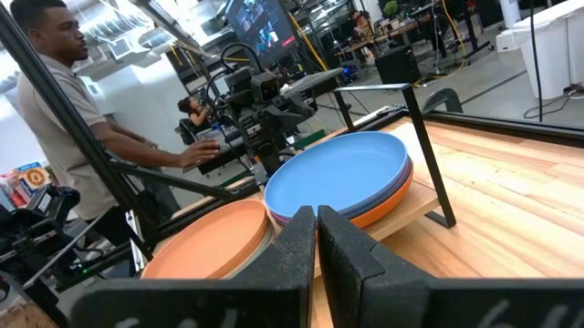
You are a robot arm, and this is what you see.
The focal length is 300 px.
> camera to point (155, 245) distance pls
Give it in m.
Its depth is about 0.754 m.
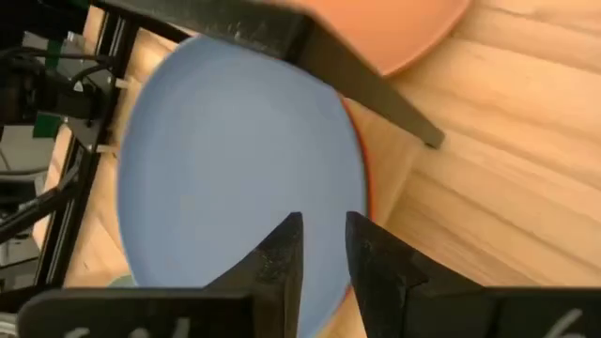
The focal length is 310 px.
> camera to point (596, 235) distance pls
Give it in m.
Its depth is about 0.164 m.
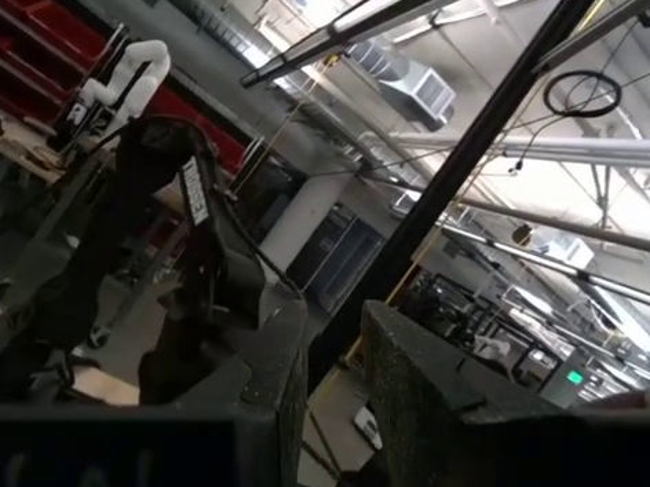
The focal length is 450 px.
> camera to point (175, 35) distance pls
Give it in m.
Its depth is about 4.683 m.
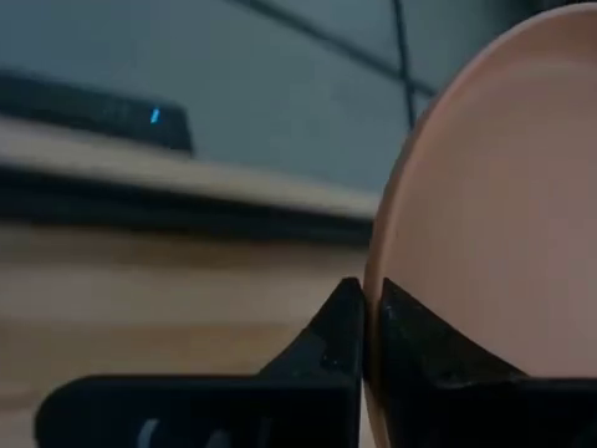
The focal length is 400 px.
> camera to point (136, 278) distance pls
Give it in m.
Its depth is about 0.179 m.
